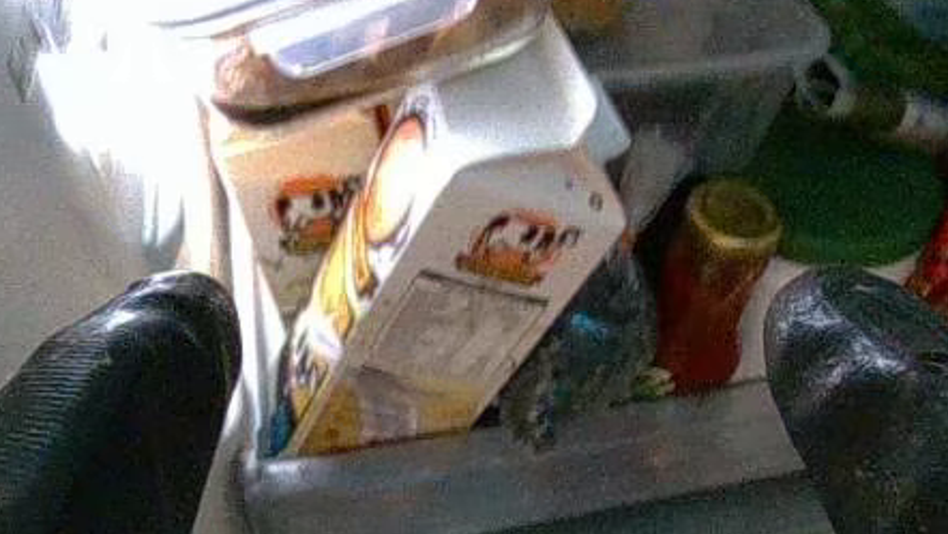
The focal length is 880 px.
To grasp the box at x=481, y=217, what opening width is needed?
Approximately 0.09 m.

